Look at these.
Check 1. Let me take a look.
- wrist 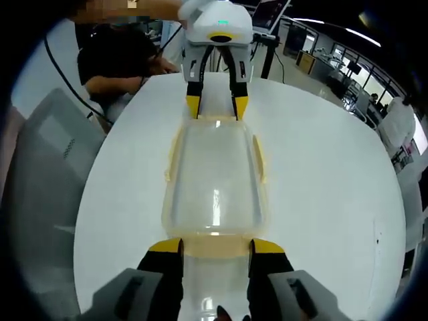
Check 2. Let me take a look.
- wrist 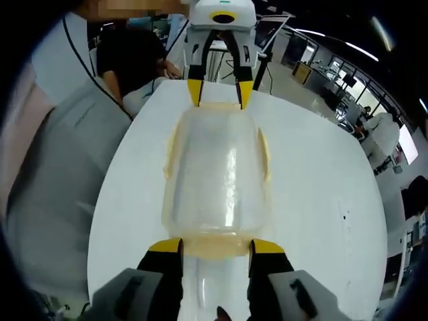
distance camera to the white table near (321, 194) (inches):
11
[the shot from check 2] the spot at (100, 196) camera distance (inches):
8
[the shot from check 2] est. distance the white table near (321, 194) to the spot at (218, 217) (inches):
11
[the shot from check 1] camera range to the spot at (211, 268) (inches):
5
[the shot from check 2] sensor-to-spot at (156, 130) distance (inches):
12
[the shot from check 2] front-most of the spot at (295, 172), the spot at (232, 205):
spot at (232, 205)
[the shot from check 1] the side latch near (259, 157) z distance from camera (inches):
7
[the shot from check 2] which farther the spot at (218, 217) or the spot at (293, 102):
spot at (293, 102)
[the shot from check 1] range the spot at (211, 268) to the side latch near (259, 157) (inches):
6
